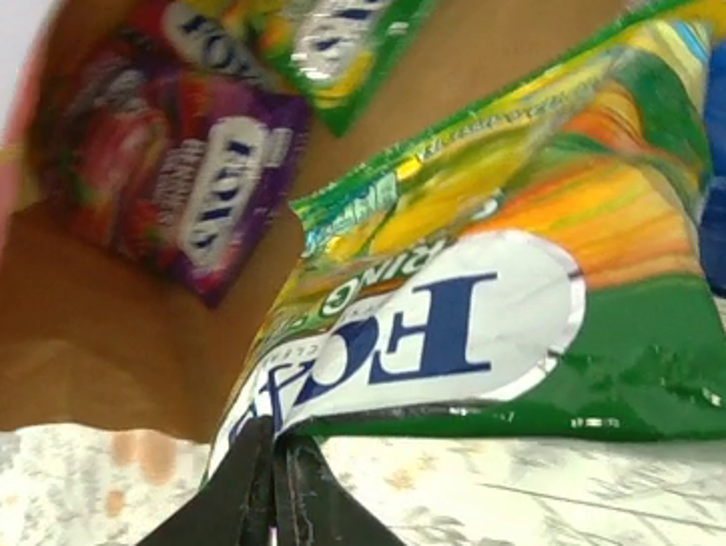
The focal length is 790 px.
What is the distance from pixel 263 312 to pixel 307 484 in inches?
13.48

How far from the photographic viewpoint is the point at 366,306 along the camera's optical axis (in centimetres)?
14.4

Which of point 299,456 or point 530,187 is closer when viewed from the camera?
point 299,456

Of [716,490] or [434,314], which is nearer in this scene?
[434,314]

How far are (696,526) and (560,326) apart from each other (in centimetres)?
21.7

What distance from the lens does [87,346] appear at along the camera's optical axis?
14.28 inches

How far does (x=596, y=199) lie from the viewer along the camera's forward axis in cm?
13.0

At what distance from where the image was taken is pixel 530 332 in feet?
0.377

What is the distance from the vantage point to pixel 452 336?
121 mm

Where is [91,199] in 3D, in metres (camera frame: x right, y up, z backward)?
(-0.166, 0.045, -0.471)

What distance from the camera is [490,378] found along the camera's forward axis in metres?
0.112

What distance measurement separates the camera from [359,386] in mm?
123

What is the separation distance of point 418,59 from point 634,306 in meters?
0.329

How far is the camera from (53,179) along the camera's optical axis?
1.547ft

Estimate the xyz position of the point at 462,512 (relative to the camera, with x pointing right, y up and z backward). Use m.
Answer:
(0.044, -0.107, -0.349)

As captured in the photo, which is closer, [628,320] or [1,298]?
[628,320]

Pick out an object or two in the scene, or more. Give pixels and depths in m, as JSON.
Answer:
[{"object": "purple packet", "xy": [183, 171], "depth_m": 0.469}, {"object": "yellow-green packet", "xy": [534, 292], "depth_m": 0.121}]
